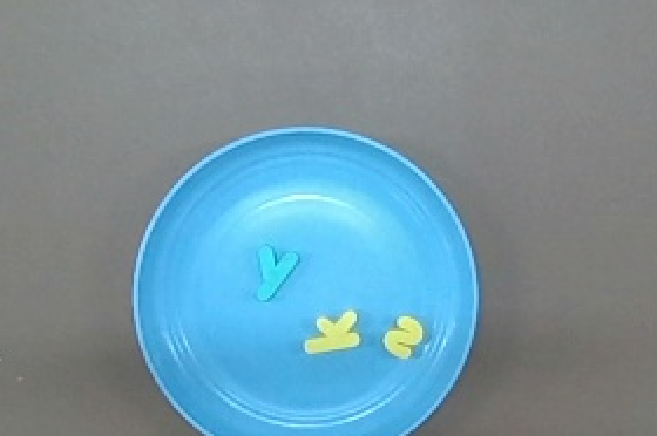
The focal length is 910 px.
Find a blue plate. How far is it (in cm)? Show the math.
Pixel: (303, 268)
Opposite edges: (134, 296), (477, 296)
Size in pixels = 477 - 134 = 343 px
Actual size ≈ 19.6 cm
Depth = focal length · actual size / size in pixels = 910 · 19.6 / 343 = 52.0 cm
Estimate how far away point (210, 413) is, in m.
0.534
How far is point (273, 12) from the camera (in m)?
0.525
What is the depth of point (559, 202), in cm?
54.1
